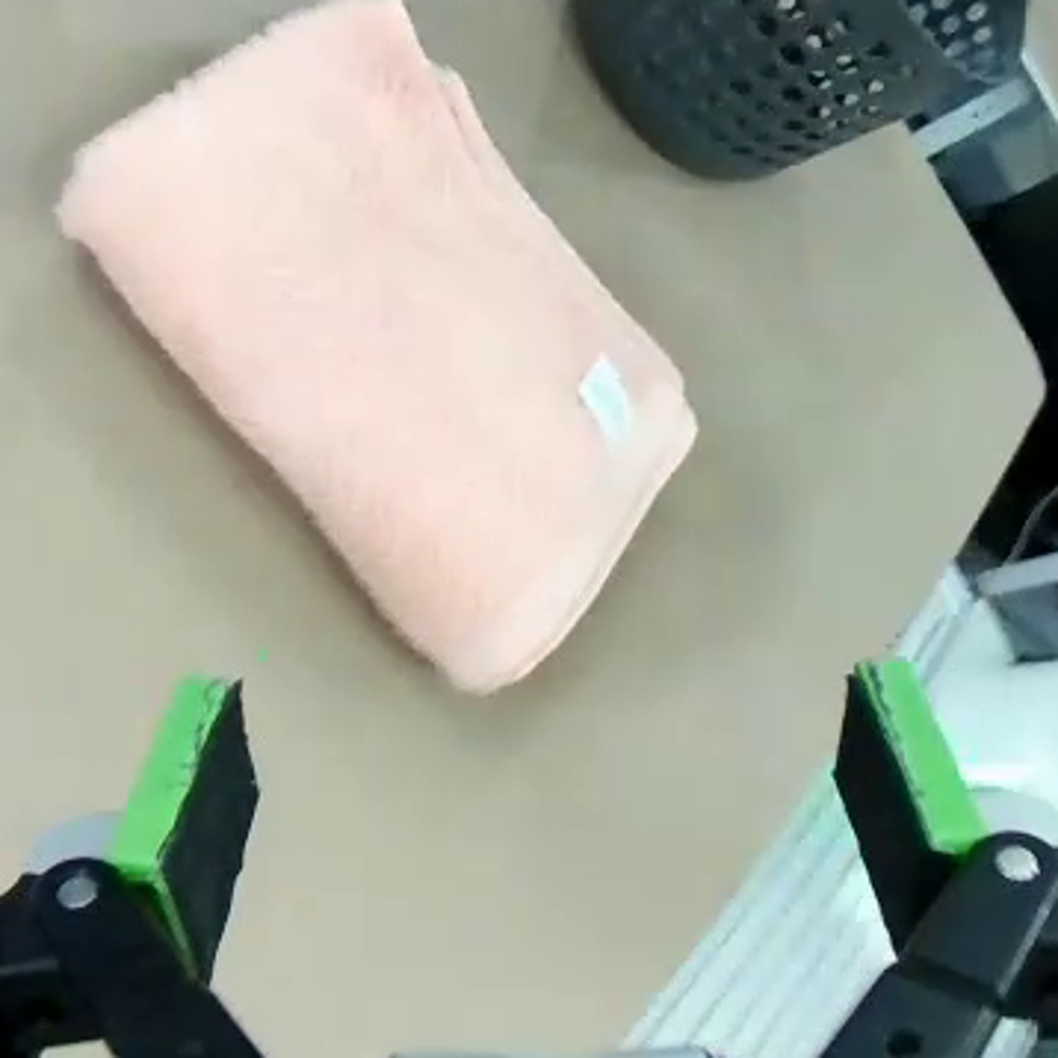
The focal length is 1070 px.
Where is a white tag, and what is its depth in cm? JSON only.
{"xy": [601, 391], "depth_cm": 46.0}
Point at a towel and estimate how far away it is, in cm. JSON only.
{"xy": [311, 223], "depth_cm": 39.4}
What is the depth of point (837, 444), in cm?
67.3
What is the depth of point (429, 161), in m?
0.453
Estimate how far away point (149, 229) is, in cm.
36.7
